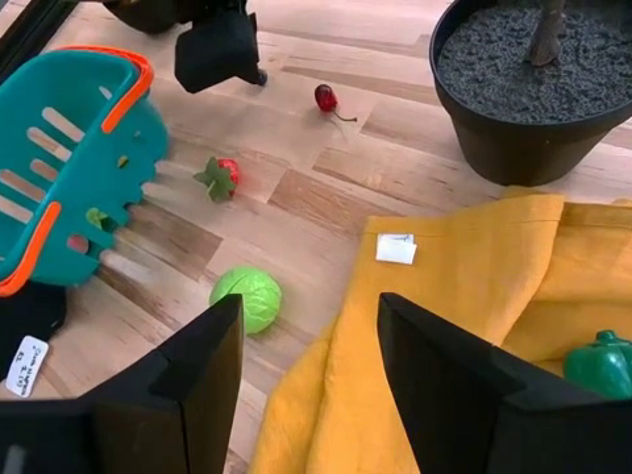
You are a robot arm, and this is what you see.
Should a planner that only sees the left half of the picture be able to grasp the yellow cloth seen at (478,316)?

no

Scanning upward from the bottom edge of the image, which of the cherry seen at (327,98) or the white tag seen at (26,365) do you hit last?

the cherry

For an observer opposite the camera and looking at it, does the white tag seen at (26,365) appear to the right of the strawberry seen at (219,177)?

yes

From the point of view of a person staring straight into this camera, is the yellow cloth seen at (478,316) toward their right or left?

left

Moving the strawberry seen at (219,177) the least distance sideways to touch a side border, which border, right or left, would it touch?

left

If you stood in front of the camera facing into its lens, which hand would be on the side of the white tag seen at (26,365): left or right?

right

